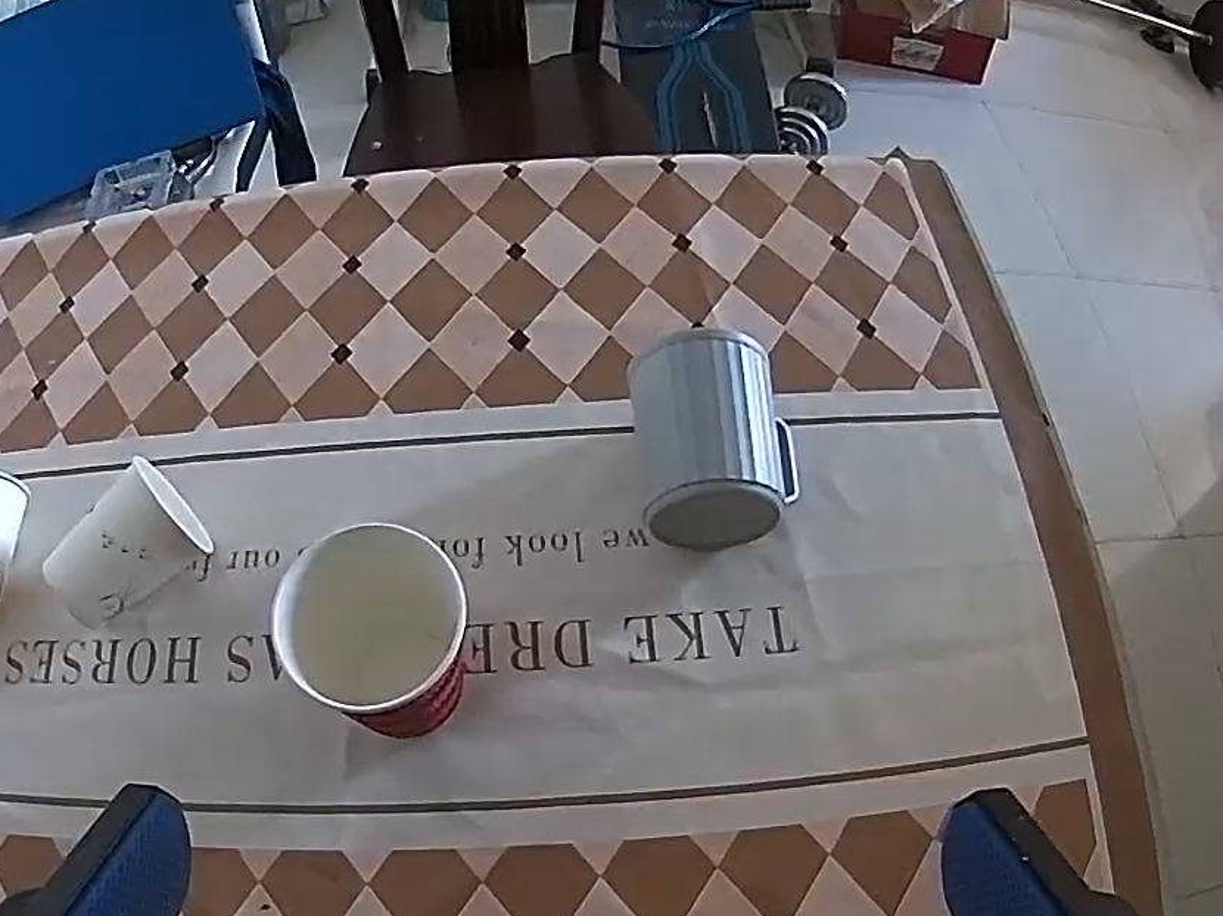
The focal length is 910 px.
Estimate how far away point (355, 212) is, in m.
0.674
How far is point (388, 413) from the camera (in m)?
0.586
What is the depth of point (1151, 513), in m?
1.362
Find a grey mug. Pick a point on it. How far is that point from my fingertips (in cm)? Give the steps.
Where the fingertips would meet: pixel (570, 786), depth ≈ 12.9 cm
Grey mug: pixel (712, 457), depth ≈ 47.2 cm
Forward = object depth - fingertip depth = 47.2 - 12.9 = 34.3 cm
Right of the fingertips ≈ 7.8 cm
Down from the fingertips ≈ -7.8 cm
Total distance = √(forward² + right² + down²) = √(34.3² + 7.8² + (-7.8)²) = 36.0 cm
